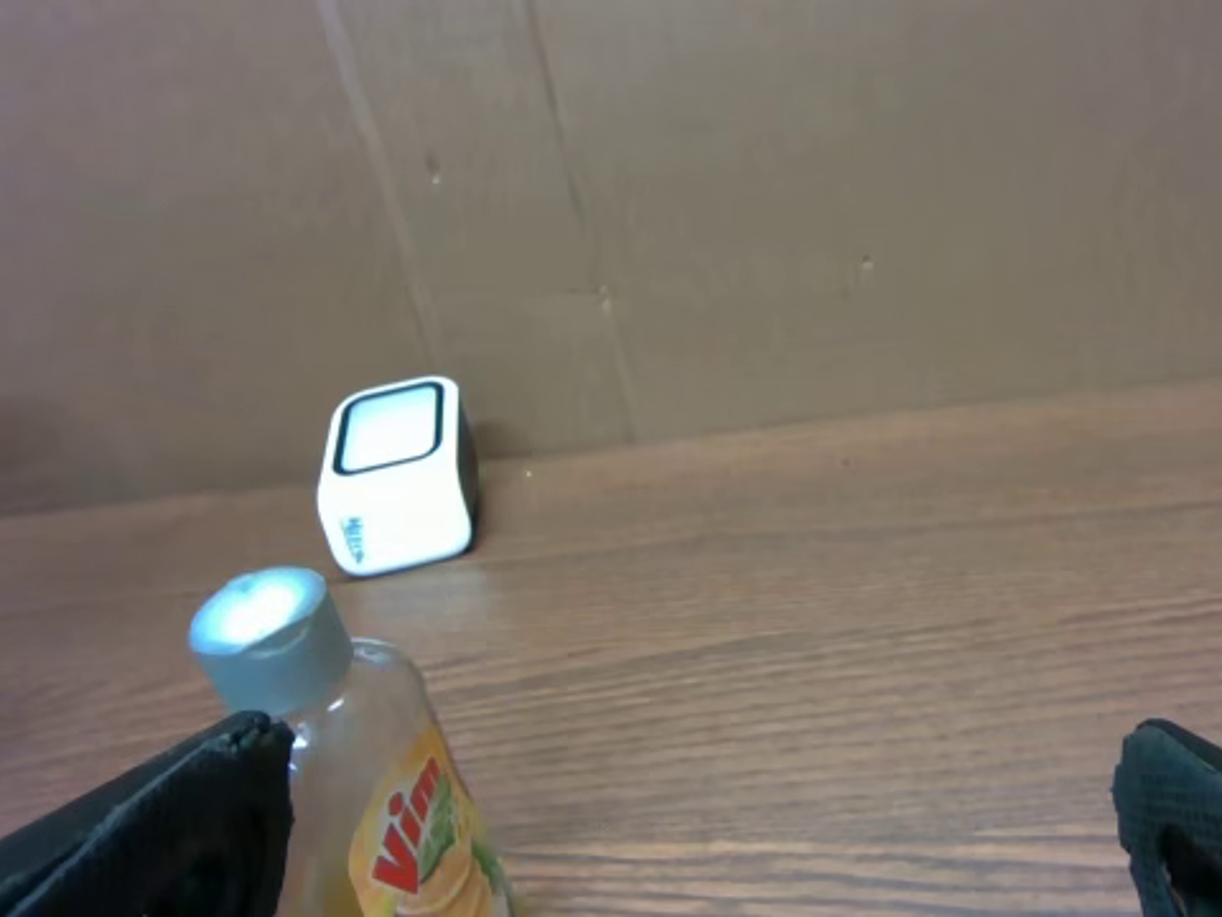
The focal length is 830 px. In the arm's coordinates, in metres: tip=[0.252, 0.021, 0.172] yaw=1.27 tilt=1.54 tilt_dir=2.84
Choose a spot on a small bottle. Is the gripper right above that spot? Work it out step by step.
Small bottle: at (393, 854)
Spot straight below the gripper: below the picture
Gap right in the picture ≈ -0.103 m
Gap up in the picture ≈ 0.074 m
Picture right, in the arm's axes = (cos(yaw), sin(yaw)) = (cos(1.27), sin(1.27)) = (0.296, 0.955)
Picture up, in the arm's axes = (-sin(yaw), cos(yaw)) = (-0.955, 0.296)
Move = gap right · picture right + gap up · picture up = -0.103 · (0.296, 0.955) + 0.074 · (-0.955, 0.296) = (-0.101, -0.076) m
New position = tip + move = (0.252, 0.021) + (-0.101, -0.076) = (0.151, -0.055) m
Length of the move = √((-0.101)² + (-0.076)²) = 0.126 m
Lined up (within 0.02 m)? 0.126 ≥ 0.02, so no
